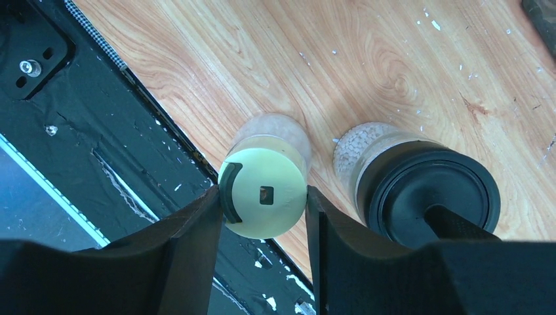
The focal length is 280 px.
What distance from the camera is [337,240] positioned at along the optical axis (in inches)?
3.05

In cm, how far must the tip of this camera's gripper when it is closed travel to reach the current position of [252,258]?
14.3

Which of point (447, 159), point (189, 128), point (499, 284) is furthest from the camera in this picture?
point (189, 128)

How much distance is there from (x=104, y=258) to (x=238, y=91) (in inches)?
7.83

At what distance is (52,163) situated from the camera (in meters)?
0.250

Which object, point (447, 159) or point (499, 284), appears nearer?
point (499, 284)

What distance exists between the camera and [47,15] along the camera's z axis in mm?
226

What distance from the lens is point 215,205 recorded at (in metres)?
0.125

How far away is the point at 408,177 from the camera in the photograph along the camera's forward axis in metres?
0.130

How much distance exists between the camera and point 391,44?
21.8 centimetres

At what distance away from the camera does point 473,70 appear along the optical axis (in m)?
0.219

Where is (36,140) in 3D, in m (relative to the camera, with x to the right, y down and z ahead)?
(-0.210, -0.013, 0.246)

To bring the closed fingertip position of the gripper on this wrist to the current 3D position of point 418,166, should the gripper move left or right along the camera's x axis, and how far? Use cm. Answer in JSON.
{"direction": "right", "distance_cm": 7.2}

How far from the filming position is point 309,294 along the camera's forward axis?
0.274m

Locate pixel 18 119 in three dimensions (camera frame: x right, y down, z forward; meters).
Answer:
(-0.222, -0.032, 0.242)

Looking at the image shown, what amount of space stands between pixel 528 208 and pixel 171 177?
1.029 ft

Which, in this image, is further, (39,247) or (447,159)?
(447,159)

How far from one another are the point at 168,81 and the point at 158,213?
120 mm

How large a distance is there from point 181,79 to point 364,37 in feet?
0.491

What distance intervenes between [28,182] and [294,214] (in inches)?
10.44

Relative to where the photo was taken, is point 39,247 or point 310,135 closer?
point 39,247

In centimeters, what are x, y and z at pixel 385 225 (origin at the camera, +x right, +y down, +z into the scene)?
(5.4, 3.4, 13.7)

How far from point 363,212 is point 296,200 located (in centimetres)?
3.7

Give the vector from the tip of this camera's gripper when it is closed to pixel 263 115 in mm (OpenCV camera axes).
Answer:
(-3, -51, 71)

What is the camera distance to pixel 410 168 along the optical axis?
5.11 inches

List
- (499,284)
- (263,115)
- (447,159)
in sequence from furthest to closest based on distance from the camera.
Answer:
1. (263,115)
2. (447,159)
3. (499,284)

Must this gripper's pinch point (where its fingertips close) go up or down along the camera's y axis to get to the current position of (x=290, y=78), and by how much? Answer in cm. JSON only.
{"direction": "up", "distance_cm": 8.2}
